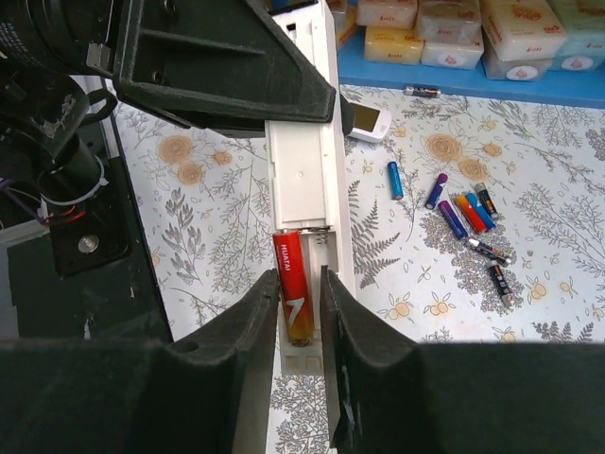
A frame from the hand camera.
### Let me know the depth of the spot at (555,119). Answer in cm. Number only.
43.9

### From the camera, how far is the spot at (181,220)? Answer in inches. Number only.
14.8

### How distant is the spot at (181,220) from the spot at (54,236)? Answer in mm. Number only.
124

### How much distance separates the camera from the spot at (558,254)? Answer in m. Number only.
0.358

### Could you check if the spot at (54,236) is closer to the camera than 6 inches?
No.

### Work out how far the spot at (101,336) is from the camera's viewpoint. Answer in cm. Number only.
32.5

